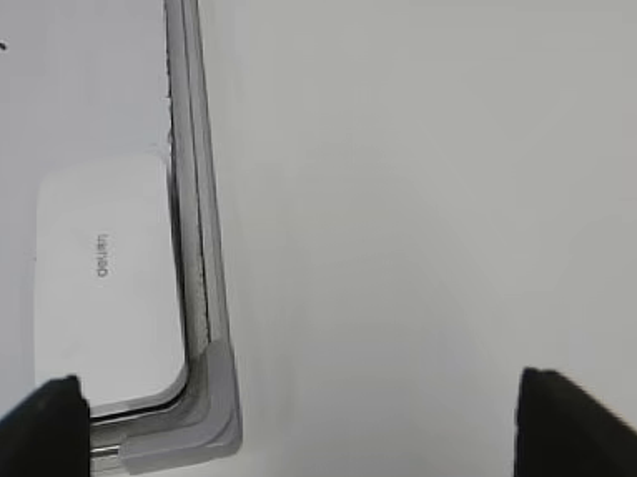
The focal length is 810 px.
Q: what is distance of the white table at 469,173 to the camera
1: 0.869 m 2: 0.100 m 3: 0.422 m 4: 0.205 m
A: 3: 0.422 m
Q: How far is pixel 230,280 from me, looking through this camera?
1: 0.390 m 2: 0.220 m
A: 1: 0.390 m
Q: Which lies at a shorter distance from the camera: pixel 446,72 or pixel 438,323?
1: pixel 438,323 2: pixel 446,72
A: 1: pixel 438,323
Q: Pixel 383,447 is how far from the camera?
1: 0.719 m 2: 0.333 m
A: 2: 0.333 m
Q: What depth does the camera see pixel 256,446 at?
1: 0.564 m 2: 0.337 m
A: 2: 0.337 m
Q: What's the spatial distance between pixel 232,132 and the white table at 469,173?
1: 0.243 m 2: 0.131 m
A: 2: 0.131 m
